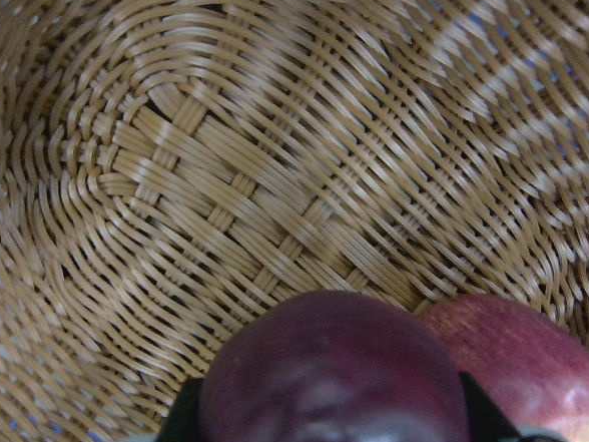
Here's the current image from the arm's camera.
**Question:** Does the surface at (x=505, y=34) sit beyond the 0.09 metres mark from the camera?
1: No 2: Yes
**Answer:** 2: Yes

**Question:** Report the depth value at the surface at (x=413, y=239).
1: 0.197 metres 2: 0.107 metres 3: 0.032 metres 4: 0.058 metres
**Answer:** 1: 0.197 metres

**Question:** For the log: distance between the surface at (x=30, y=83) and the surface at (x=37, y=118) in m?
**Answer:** 0.012 metres

